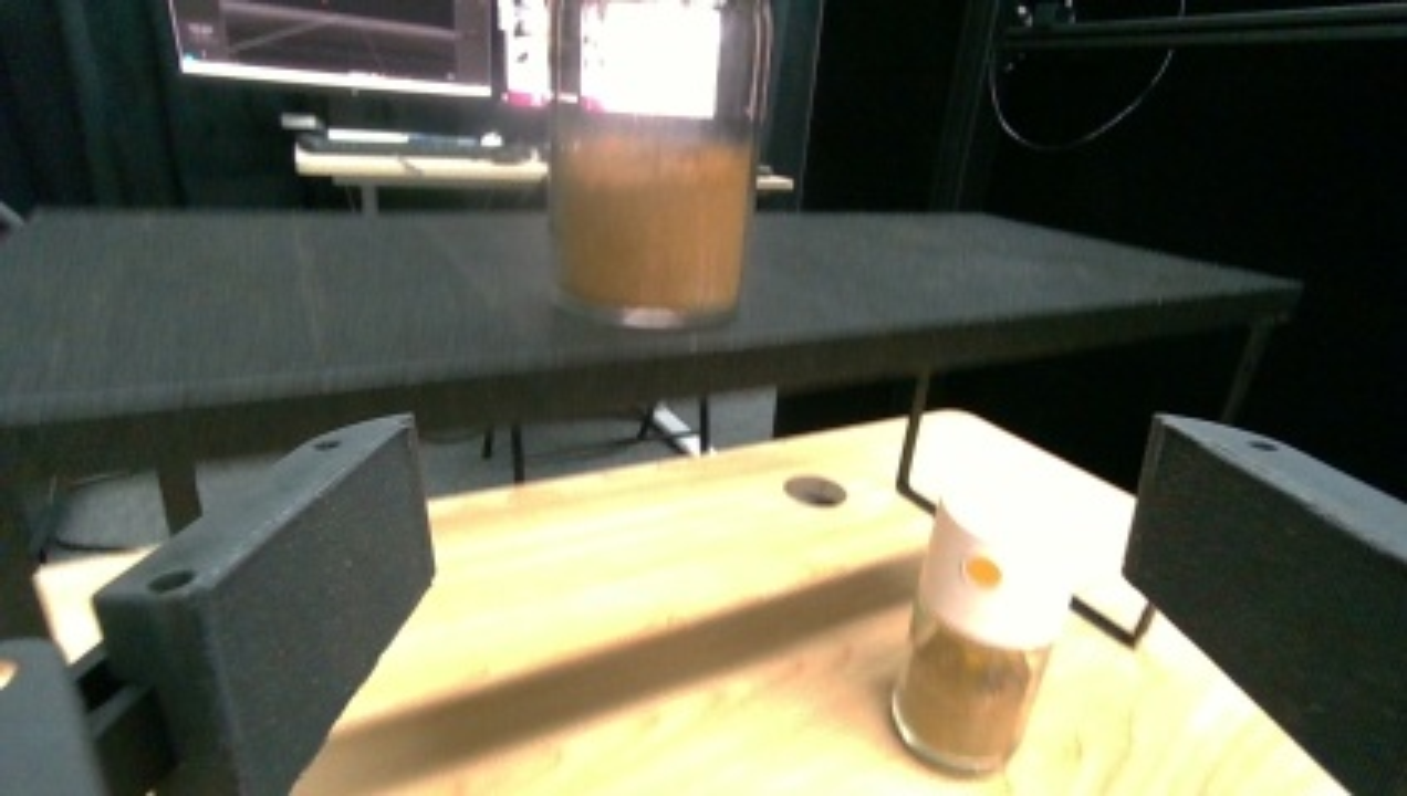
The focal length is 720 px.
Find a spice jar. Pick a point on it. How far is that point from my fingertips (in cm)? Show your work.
Where the fingertips would meet: at (765, 446), depth ~ 11.4 cm
Spice jar: at (658, 58), depth ~ 18.0 cm
Ahead = object depth - fingertip depth = 18.0 - 11.4 = 6.6 cm
Right of the fingertips ~ -2.1 cm
Down from the fingertips ~ -9.3 cm
Distance = sqrt(ahead**2 + right**2 + down**2) = sqrt(6.6**2 + (-2.1)**2 + (-9.3)**2) = 11.6 cm
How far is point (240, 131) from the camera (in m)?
1.76
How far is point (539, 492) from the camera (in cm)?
40.6
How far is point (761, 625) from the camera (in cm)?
31.6
